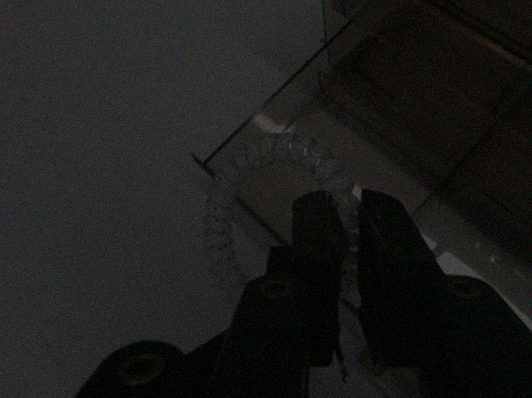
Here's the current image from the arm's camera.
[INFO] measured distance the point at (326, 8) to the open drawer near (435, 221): 4.0 inches
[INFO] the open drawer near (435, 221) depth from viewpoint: 6.4 inches
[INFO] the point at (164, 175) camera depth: 7.9 inches
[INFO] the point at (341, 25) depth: 6.8 inches
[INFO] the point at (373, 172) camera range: 7.0 inches
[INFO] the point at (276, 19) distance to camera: 8.8 inches
